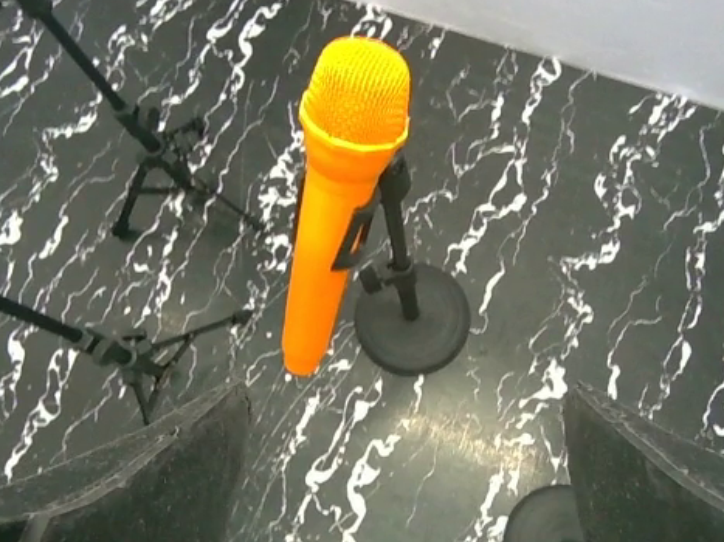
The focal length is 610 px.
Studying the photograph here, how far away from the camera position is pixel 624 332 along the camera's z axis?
1.899ft

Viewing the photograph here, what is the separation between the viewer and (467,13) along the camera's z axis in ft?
2.311

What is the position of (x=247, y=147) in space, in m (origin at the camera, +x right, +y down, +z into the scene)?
(-0.127, -0.137, 0.707)

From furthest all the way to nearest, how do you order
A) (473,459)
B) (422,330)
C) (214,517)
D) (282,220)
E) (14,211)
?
(14,211) > (282,220) > (422,330) > (473,459) > (214,517)

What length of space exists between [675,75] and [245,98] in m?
0.481

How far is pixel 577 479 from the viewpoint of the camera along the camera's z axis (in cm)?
12.9

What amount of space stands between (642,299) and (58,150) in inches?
26.30

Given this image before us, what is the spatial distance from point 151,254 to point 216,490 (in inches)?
23.15

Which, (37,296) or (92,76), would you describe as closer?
(92,76)

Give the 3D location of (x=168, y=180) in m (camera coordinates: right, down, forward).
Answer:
(-0.214, -0.100, 0.704)

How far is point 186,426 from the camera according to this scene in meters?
0.111

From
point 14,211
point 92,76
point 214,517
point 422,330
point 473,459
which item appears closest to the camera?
point 214,517

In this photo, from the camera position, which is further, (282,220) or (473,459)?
(282,220)

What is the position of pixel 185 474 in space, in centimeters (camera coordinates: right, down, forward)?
(-3.1, 3.6, 10.8)

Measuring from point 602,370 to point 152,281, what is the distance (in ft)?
1.547

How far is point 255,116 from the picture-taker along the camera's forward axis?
2.363ft

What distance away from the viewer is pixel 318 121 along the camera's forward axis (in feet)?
0.882

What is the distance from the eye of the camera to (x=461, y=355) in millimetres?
593

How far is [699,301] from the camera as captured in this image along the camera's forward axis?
0.580 metres

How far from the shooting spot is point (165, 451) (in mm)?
100

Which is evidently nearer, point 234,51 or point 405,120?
point 405,120

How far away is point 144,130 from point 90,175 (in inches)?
7.51

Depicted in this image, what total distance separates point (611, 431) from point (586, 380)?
0.497m
